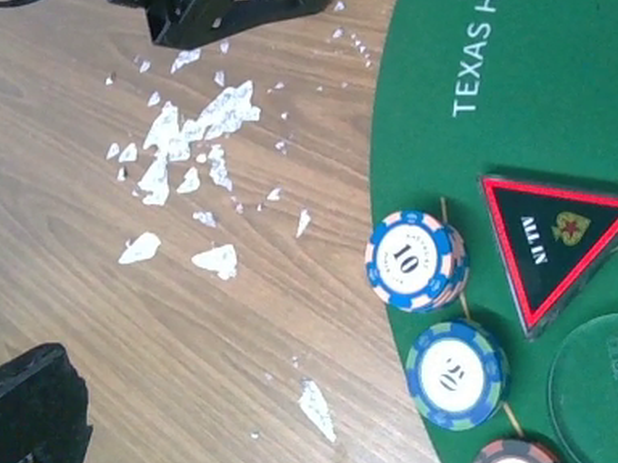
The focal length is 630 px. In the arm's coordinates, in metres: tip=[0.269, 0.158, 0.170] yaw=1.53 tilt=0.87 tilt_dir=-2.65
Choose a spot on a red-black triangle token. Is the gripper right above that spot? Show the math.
Red-black triangle token: pixel (557, 232)
Where the gripper would land: (610, 345)
Error right in the image ≈ -0.014 m
Error up in the image ≈ 0.040 m
Image right, in the arm's axes = (cos(yaw), sin(yaw)) = (cos(1.53), sin(1.53)) = (0.041, 0.999)
Image up, in the arm's axes = (-sin(yaw), cos(yaw)) = (-0.999, 0.041)
Move = error right * image right + error up * image up = -0.014 * (0.041, 0.999) + 0.040 * (-0.999, 0.041) = (-0.041, -0.012) m
New position = tip + move = (0.269, 0.158) + (-0.041, -0.012) = (0.228, 0.146) m
Distance to move = sqrt((-0.041)^2 + (-0.012)^2) = 0.043 m
Lined up (within 0.02 m)? 0.043 >= 0.02, so no
